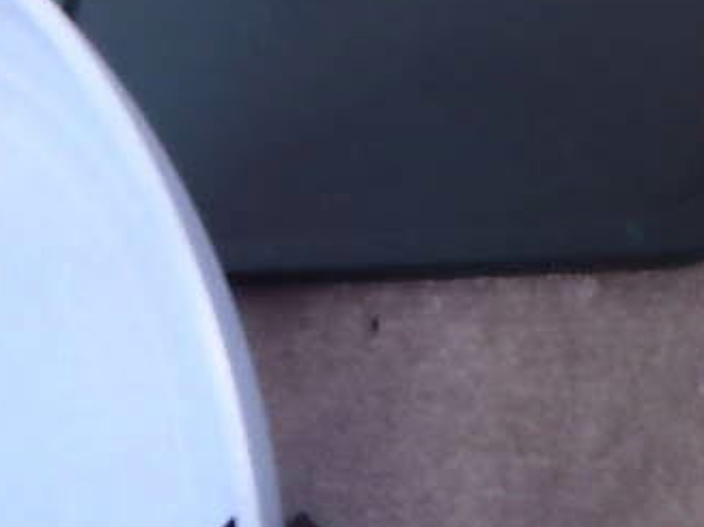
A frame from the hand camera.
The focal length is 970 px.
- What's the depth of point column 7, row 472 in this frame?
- 15.1 centimeters
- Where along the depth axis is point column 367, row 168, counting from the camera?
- 29.8 centimeters
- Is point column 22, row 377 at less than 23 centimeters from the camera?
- yes
